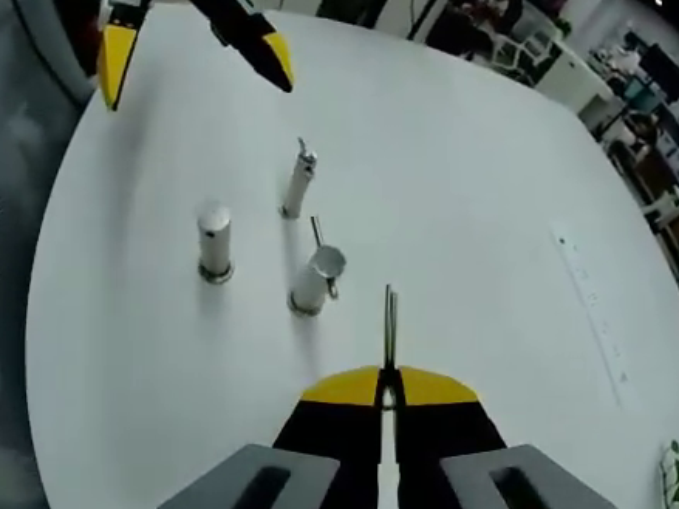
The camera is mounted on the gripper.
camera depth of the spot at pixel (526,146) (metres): 0.490
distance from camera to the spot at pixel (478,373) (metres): 0.245
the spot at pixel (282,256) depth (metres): 0.244
